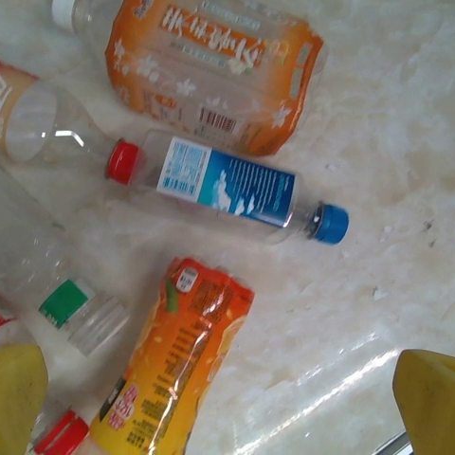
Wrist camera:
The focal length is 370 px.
To centre the blue cap at (332, 229) in the photo, should the blue cap at (332, 229) be slid left or right, as seen from the camera?
Answer: Left.
If the blue cap at (332, 229) slid into the orange juice bottle at (225, 70), which way would the orange juice bottle at (225, 70) get knocked from the camera's view, left or right?
Answer: Left.
With y pointing up, when moving the mouse from the blue cap at (332, 229) to the orange juice bottle at (225, 70), is the vertical offset negative or positive?
Answer: Positive.
